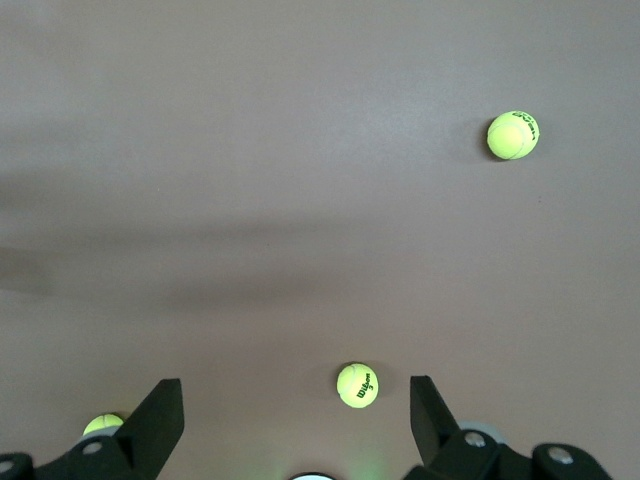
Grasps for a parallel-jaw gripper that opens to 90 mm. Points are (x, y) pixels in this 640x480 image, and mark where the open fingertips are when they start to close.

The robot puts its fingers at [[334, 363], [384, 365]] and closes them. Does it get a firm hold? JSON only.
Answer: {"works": false, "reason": "slips"}

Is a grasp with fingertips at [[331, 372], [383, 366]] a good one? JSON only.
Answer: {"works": false, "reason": "slips"}

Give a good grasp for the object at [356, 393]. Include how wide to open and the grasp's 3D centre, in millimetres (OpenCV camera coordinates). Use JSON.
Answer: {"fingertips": [[332, 383], [383, 381]], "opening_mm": 85, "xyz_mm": [59, 235, 643]}

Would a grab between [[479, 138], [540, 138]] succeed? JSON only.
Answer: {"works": true}

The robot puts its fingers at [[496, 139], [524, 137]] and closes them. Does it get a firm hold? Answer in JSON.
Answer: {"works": false, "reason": "too_narrow"}

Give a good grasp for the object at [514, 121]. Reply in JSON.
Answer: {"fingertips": [[507, 105], [512, 166]]}

